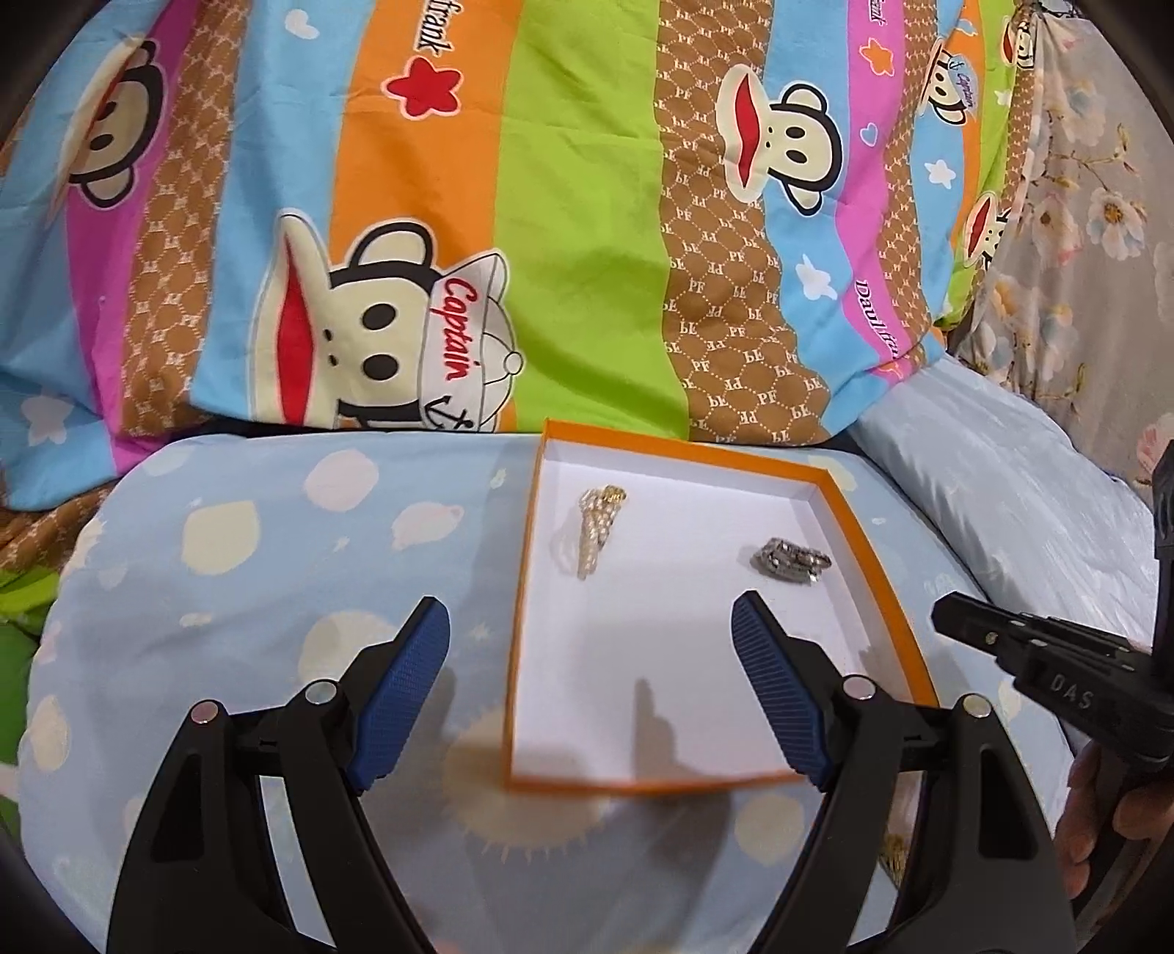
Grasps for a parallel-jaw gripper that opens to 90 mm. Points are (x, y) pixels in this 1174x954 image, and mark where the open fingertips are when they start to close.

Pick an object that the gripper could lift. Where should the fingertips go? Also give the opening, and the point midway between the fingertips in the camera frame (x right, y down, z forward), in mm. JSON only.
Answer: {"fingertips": [[493, 593], [547, 600]], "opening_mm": 25, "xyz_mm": [-30, 55, 199]}

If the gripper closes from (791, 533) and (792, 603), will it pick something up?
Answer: Yes

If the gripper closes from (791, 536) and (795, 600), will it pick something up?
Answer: Yes

